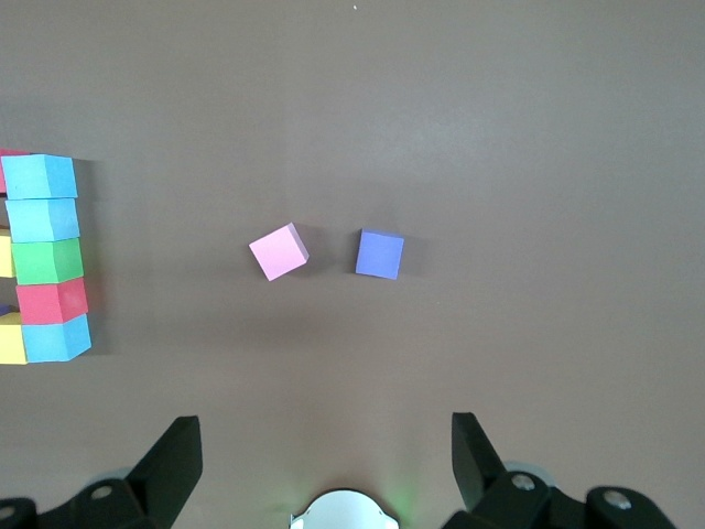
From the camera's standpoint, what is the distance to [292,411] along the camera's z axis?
71.4 centimetres

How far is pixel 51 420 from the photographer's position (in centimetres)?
71.9

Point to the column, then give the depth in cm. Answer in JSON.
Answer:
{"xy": [43, 262], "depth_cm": 60.4}

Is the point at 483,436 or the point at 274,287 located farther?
the point at 274,287

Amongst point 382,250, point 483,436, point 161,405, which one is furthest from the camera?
point 161,405

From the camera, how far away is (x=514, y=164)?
63.9cm

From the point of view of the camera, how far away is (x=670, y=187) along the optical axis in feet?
2.112

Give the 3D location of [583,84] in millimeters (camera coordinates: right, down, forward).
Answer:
(334, -266, 618)

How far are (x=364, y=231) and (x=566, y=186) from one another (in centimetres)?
32.0

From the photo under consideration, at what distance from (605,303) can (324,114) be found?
53.1 cm

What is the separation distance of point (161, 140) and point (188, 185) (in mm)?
76

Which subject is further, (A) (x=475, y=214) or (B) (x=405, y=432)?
(B) (x=405, y=432)

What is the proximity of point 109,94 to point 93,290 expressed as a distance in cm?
30.3

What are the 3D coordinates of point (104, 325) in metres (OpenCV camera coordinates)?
(-0.407, 0.097, 0.687)

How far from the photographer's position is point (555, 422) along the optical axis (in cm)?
71.6

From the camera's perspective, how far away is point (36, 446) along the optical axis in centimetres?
72.8

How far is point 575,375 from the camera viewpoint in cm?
70.0

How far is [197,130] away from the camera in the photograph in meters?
0.631
